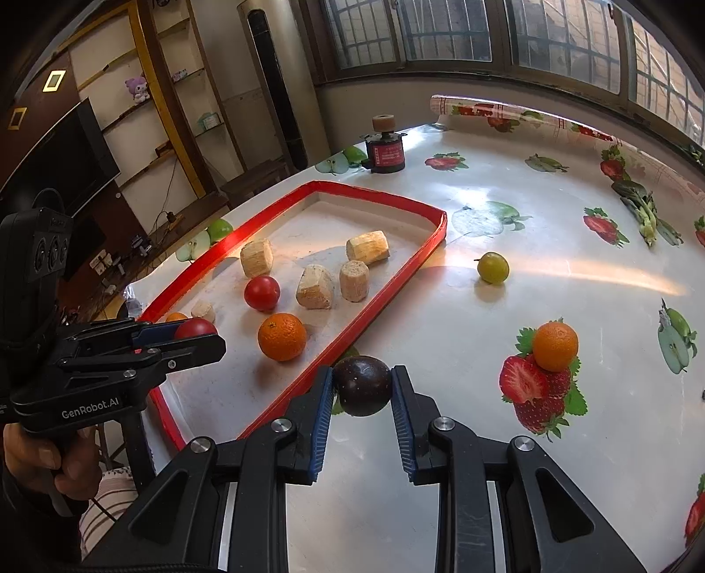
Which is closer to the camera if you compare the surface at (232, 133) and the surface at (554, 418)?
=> the surface at (554, 418)
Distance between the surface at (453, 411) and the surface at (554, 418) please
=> 7.4cm
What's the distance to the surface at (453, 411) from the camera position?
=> 15.6cm
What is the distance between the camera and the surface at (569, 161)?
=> 35.5cm
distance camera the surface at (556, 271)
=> 20.8cm
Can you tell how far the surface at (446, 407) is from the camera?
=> 15.9cm
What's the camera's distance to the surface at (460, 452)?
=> 6.2cm
